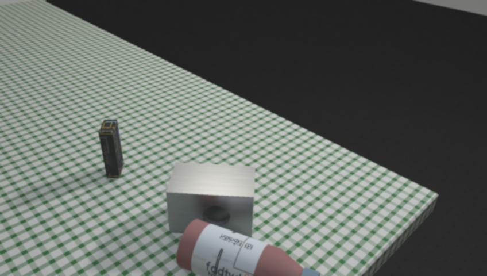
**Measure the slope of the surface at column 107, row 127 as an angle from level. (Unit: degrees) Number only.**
0

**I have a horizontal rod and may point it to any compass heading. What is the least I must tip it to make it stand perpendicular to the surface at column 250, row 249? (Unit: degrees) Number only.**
86

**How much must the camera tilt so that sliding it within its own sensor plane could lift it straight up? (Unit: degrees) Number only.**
32

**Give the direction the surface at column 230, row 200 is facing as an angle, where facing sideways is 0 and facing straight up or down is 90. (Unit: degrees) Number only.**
0

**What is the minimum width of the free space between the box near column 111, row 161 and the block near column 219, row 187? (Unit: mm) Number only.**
85

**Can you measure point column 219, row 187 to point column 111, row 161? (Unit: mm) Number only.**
156

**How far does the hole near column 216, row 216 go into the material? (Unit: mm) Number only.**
6

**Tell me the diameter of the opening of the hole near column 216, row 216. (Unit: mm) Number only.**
27

